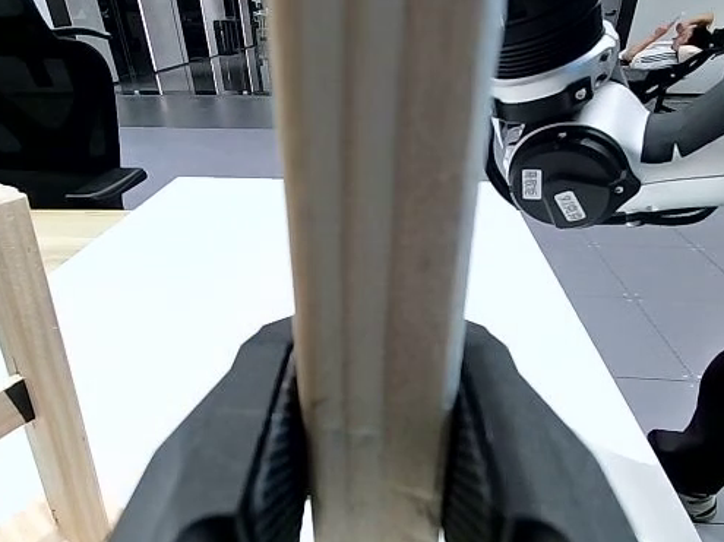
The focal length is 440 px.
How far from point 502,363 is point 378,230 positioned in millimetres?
31

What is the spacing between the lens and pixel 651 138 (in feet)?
0.890

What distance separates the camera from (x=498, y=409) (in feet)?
0.197

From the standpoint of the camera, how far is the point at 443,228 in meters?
0.057

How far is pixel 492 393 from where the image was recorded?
63 mm

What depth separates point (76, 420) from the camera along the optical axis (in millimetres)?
241

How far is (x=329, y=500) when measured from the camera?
0.235 ft

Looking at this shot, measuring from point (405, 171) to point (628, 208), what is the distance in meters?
0.286

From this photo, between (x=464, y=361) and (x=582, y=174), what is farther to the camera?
(x=582, y=174)

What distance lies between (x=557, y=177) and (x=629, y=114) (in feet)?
0.176

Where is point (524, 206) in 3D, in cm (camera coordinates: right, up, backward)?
(11.0, 4.3, -30.0)

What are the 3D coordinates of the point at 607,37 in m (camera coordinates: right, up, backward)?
(0.143, 0.135, -0.267)

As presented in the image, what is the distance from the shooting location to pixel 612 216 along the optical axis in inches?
11.52

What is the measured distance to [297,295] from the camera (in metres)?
0.061

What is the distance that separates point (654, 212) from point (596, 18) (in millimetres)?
123

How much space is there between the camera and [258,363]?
70mm

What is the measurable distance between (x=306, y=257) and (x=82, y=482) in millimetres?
278

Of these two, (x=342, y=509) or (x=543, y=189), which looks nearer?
(x=342, y=509)

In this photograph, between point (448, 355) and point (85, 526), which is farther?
point (85, 526)

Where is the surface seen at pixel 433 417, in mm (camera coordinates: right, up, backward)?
(11, -22, -64)
